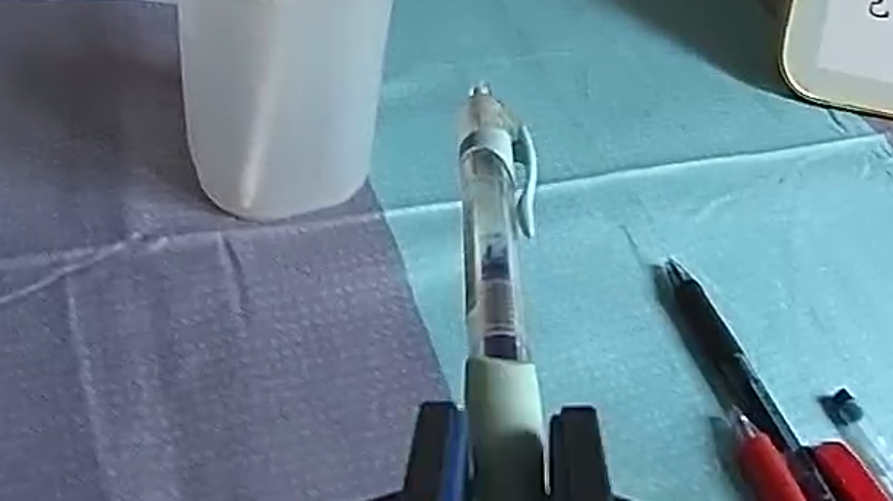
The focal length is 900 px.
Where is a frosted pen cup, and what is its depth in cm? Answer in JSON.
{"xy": [283, 75], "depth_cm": 26.6}
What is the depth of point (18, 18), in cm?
35.9
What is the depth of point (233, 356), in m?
0.27
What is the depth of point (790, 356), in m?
0.31
